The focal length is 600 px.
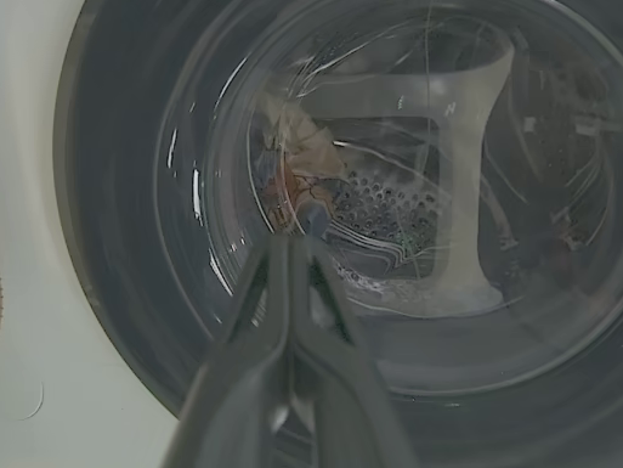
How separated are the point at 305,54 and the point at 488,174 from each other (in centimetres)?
12.7

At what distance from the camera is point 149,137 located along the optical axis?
0.356 meters

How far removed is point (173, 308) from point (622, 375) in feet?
0.974

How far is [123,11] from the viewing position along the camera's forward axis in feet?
1.001

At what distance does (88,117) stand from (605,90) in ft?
0.950

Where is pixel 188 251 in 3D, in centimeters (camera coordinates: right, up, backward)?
(-8.4, -1.1, -40.9)

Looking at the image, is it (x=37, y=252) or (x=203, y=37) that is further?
(x=37, y=252)

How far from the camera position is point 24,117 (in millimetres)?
366

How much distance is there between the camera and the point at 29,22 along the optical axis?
1.084 ft

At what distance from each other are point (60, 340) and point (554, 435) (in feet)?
1.187

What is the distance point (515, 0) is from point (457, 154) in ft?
0.300

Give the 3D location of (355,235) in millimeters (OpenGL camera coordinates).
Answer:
(28, 0, -393)

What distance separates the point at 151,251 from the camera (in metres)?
0.412

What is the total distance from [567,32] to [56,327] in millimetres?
407

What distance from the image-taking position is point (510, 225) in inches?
14.50

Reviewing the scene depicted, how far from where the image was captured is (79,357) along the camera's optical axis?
47.7 cm

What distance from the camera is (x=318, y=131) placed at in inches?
13.74

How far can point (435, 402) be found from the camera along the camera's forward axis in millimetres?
432

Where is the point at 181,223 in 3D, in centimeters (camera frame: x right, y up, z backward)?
(-8.7, 0.8, -39.5)

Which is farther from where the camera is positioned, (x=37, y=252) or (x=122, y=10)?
(x=37, y=252)
